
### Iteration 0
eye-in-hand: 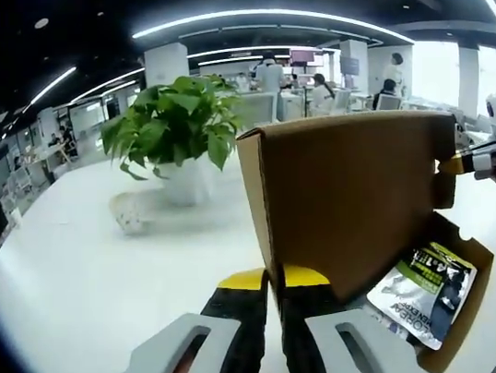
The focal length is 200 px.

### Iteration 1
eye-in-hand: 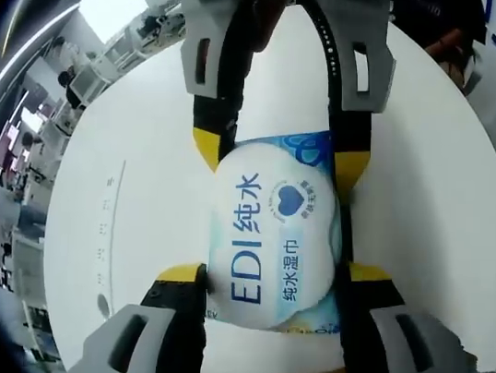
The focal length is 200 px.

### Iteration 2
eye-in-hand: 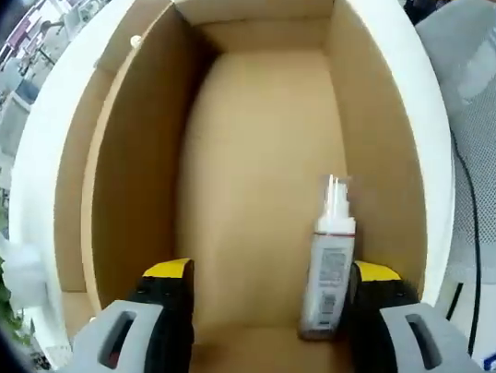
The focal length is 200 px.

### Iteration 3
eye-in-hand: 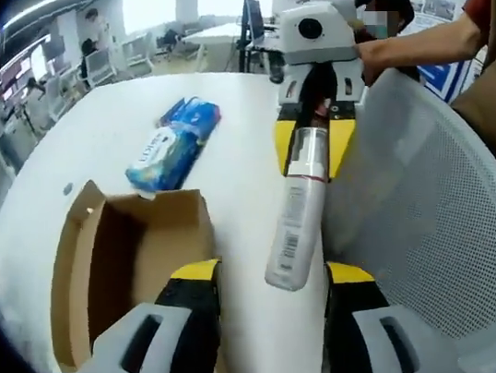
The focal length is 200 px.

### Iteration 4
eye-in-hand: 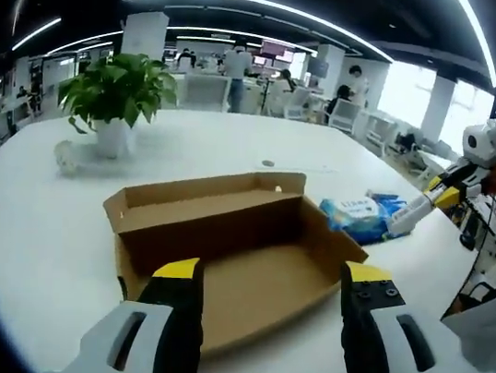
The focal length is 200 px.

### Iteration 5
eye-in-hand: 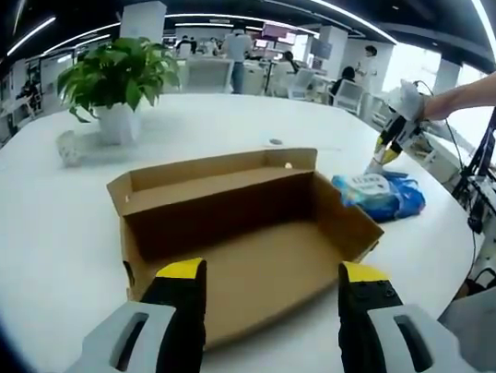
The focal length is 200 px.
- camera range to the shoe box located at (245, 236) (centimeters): 30
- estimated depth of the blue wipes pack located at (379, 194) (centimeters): 31
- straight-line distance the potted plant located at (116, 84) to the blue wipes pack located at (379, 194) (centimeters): 62
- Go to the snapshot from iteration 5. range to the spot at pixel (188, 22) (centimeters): 429
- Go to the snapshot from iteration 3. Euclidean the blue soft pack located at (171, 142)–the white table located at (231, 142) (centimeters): 15
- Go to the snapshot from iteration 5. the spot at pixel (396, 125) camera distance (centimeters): 33
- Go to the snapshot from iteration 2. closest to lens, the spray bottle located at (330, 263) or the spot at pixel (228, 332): spray bottle located at (330, 263)
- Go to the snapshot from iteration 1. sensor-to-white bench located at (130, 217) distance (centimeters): 24
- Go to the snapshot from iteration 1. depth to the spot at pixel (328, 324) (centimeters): 8
